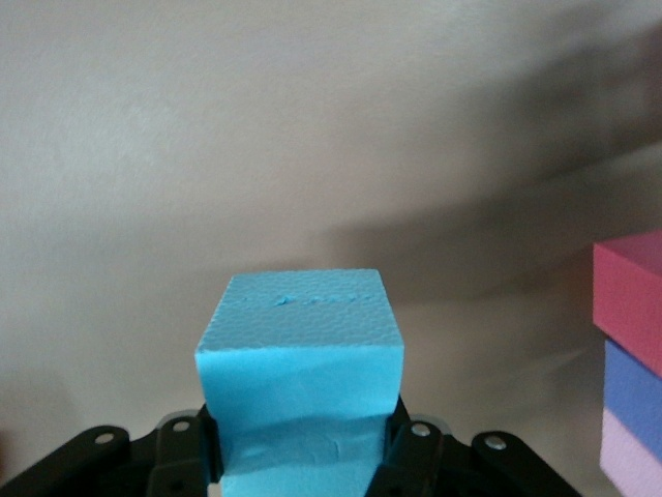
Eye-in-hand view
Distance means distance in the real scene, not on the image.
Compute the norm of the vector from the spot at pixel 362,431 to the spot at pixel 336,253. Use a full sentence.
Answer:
The spot at pixel 362,431 and the spot at pixel 336,253 sit about 0.140 meters from each other.
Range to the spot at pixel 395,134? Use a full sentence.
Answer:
The spot at pixel 395,134 appears at a camera distance of 0.227 meters.
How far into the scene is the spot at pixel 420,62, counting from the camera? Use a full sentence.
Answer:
From the look of it, the spot at pixel 420,62 is 0.214 meters from the camera.
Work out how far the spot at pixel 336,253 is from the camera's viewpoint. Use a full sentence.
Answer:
The image puts the spot at pixel 336,253 at a depth of 0.250 meters.
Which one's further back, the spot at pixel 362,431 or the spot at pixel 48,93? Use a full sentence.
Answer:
Checking the spot at pixel 362,431 against the spot at pixel 48,93, the farther from the camera turns out to be the spot at pixel 48,93.
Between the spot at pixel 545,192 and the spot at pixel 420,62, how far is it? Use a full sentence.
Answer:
The Euclidean distance from the spot at pixel 420,62 to the spot at pixel 545,192 measures 0.108 meters.
